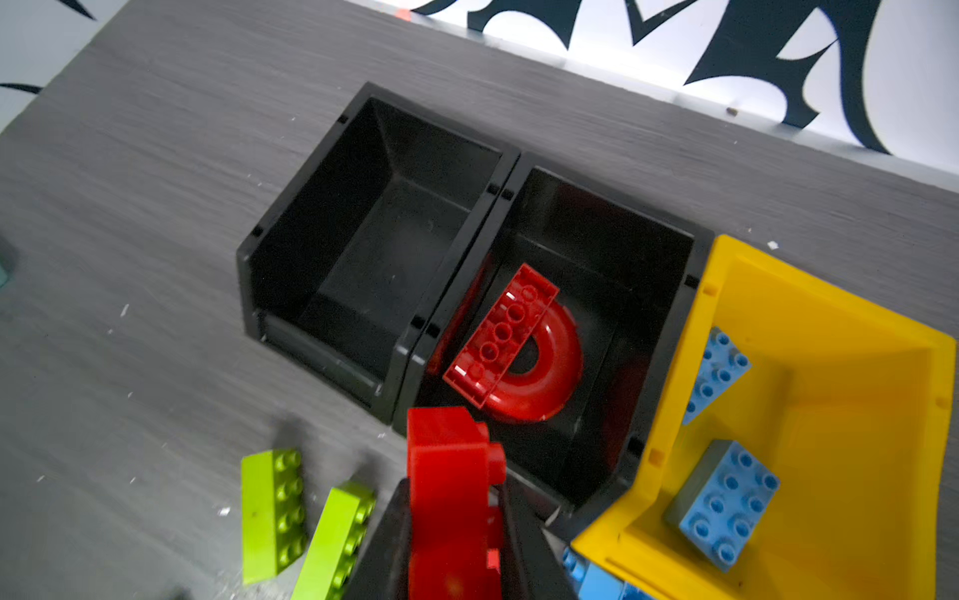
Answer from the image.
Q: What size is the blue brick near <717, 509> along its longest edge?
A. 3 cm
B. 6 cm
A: B. 6 cm
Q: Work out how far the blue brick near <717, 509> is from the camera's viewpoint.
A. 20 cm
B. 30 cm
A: A. 20 cm
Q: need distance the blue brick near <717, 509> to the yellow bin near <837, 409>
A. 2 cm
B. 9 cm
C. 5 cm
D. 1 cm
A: B. 9 cm
